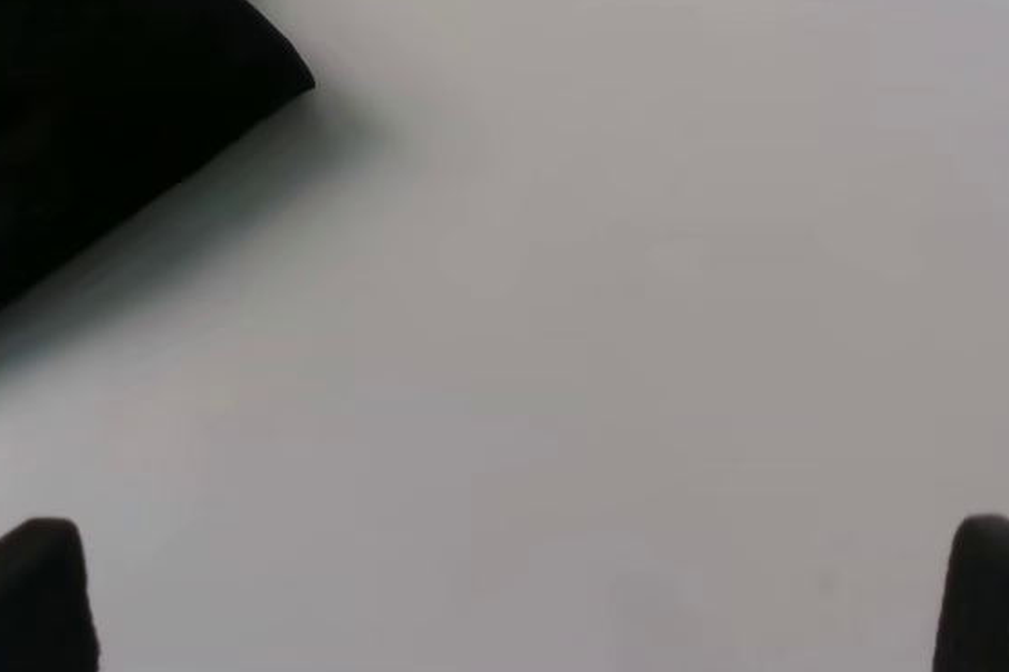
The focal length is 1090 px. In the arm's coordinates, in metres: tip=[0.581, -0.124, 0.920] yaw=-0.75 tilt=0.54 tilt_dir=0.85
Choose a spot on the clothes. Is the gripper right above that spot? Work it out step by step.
Clothes: at (37, 69)
Where the gripper would land: (497, 482)
Gap right in the image ≈ -0.132 m
Gap up in the image ≈ 0.120 m
Image right, in the arm's axes = (cos(yaw), sin(yaw)) = (cos(-0.75), sin(-0.75)) = (0.732, -0.682)
Image up, in the arm's axes = (-sin(yaw), cos(yaw)) = (0.682, 0.732)
Move = gap right * image right + gap up * image up = -0.132 * (0.732, -0.682) + 0.120 * (0.682, 0.732) = (-0.015, 0.178) m
Target = tip + move = (0.581, -0.124) + (-0.015, 0.178) = (0.566, 0.054) m
Length of the move = sqrt((-0.015)^2 + 0.178^2) = 0.179 m
Lined up (within 0.02 m)? 0.179 >= 0.02, so no
